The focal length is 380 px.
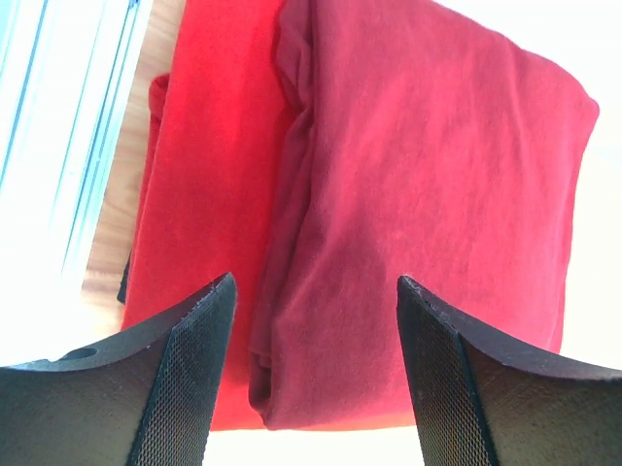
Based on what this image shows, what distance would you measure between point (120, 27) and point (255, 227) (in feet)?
0.381

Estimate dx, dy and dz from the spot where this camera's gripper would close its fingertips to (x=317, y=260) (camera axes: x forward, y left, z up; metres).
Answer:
(0.007, -0.001, 0.010)

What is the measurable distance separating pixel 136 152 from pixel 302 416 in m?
0.148

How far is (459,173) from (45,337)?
0.726ft

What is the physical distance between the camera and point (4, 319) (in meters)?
0.174

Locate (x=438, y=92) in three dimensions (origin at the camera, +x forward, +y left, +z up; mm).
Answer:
(187, -60, 71)

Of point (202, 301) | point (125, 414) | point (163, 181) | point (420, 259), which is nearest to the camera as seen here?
point (125, 414)

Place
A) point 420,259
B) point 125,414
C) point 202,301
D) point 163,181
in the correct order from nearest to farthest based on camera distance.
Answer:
point 125,414
point 202,301
point 163,181
point 420,259

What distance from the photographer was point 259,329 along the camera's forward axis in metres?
0.158

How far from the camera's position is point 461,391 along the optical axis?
0.082m

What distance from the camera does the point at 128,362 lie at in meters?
0.068

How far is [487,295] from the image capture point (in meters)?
0.203

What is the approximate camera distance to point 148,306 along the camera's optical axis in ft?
0.504

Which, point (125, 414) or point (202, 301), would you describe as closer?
point (125, 414)

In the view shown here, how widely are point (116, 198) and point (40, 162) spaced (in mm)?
35

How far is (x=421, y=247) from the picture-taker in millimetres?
181

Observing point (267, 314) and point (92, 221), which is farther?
point (92, 221)

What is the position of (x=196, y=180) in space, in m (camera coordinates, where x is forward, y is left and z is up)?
(0.160, 0.051, 0.024)

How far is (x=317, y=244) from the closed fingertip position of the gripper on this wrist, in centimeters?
1.8

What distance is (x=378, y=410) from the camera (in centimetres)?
16.8

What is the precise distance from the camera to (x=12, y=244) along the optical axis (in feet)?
0.563

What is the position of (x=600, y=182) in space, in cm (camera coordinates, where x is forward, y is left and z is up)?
(40.0, -30.1, 5.7)

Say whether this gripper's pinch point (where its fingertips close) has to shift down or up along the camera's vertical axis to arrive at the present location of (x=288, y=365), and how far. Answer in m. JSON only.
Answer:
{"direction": "down", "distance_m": 0.031}

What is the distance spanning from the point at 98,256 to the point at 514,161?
23.0cm

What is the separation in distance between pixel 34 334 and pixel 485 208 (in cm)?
23.6

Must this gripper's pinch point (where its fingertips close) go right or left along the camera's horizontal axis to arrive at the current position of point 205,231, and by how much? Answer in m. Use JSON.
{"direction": "left", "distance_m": 0.047}

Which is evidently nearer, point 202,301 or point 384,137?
point 202,301
